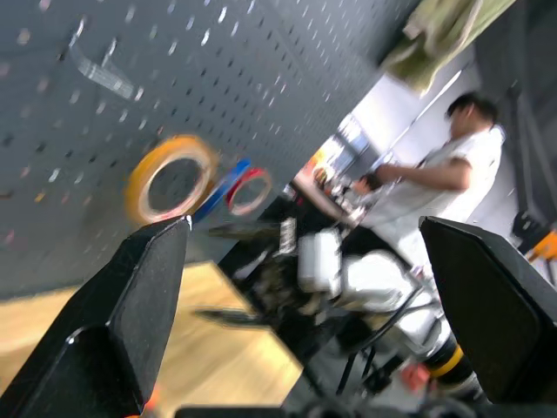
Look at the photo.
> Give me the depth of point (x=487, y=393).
Roughly 74 millimeters
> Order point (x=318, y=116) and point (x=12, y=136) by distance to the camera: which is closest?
Point (x=12, y=136)
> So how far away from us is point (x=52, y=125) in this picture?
Roughly 246 millimeters
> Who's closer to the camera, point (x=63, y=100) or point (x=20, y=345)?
Point (x=63, y=100)
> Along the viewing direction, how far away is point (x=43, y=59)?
Roughly 213 millimeters
